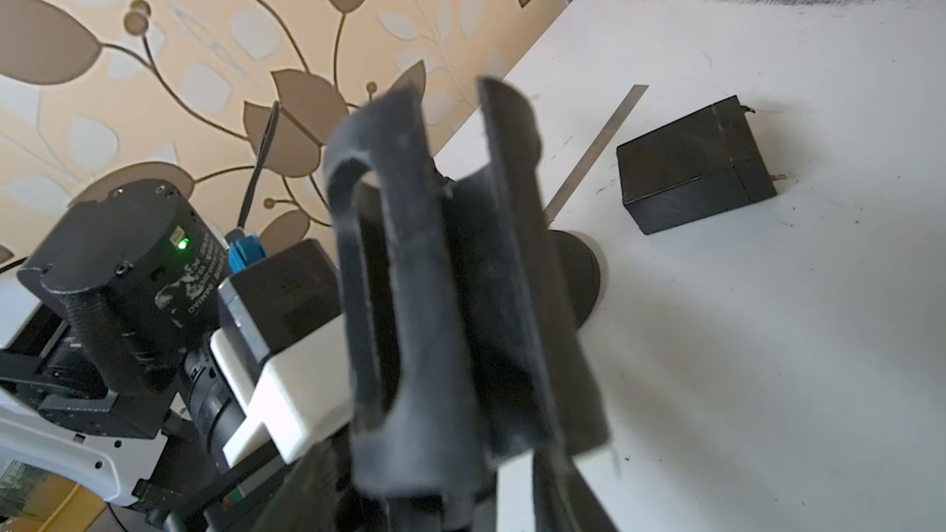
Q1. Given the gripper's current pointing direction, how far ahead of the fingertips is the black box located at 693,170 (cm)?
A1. It's 27.1 cm.

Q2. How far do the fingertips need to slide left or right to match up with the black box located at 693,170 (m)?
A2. Best guess: 0.204 m right.

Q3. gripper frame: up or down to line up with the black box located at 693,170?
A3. It's down in the gripper's frame.

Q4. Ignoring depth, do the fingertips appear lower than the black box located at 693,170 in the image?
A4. Yes.

